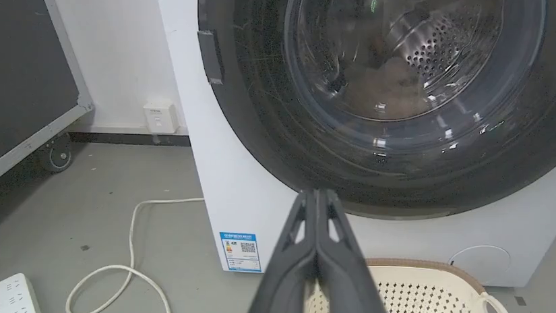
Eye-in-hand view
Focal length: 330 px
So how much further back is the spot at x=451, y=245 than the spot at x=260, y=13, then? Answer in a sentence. My estimate is 141 millimeters.
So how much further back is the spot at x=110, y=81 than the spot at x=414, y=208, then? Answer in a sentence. My estimate is 700 millimeters.
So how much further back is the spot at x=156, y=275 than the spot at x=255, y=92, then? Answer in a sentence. My estimate is 297 millimeters.
